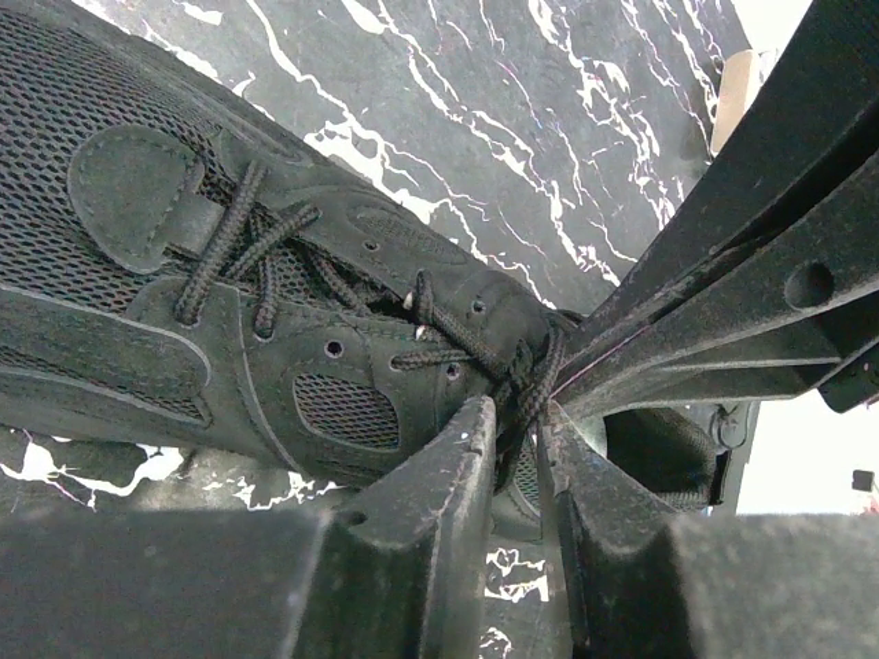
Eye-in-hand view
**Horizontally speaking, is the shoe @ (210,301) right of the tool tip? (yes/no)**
No.

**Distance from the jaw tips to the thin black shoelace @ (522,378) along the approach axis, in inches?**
0.3 inches.

